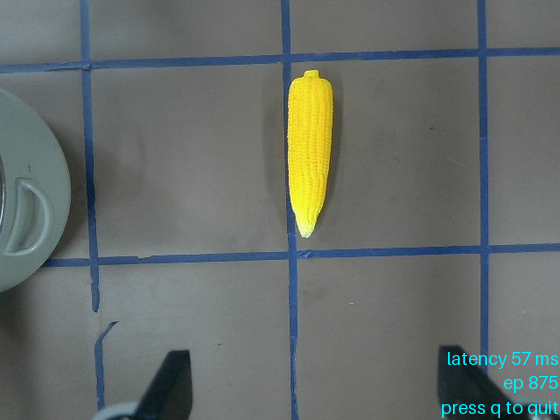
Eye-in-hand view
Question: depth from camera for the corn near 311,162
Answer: 44.7 cm

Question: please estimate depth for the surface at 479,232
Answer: 49.7 cm

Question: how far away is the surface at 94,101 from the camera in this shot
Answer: 48.9 cm

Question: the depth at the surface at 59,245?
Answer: 49.9 cm

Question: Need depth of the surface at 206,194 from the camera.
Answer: 49.5 cm

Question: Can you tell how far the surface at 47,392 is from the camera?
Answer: 50.9 cm

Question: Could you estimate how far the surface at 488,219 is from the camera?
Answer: 49.7 cm

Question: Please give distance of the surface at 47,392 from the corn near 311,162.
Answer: 43.7 cm

